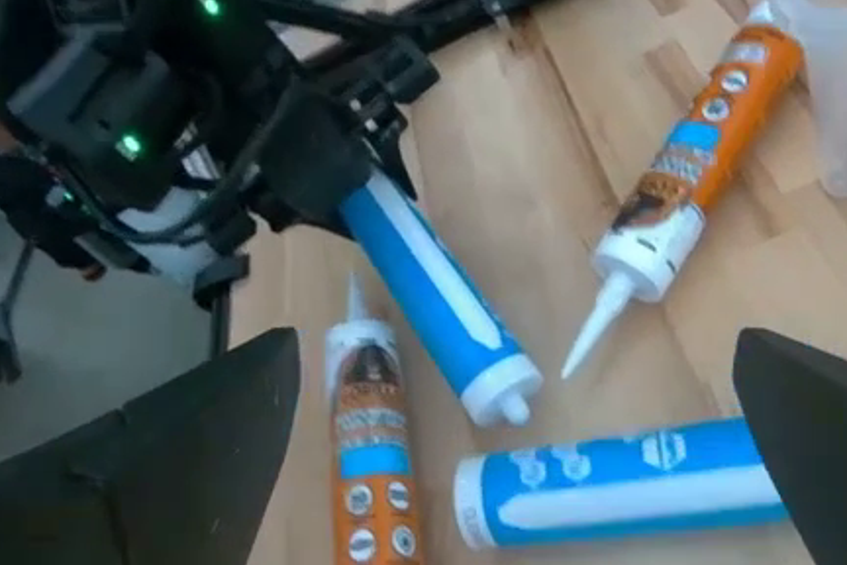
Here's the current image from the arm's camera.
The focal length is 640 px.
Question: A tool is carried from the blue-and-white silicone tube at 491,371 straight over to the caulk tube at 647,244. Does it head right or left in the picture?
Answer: Right

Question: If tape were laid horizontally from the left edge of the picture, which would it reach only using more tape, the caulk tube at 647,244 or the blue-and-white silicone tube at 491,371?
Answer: The caulk tube

